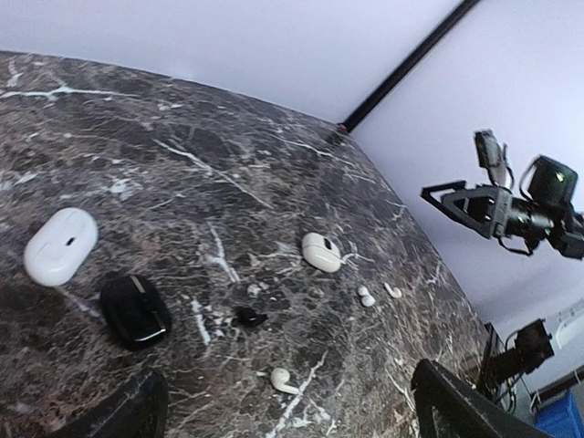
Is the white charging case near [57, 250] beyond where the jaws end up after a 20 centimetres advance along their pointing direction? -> no
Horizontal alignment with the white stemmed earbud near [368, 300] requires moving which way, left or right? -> right
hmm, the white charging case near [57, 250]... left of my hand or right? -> left
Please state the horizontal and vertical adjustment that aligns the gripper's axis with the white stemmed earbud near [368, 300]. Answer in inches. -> 4.1 inches right, then 6.4 inches down
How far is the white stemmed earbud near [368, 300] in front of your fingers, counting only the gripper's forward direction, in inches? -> 9.7 inches
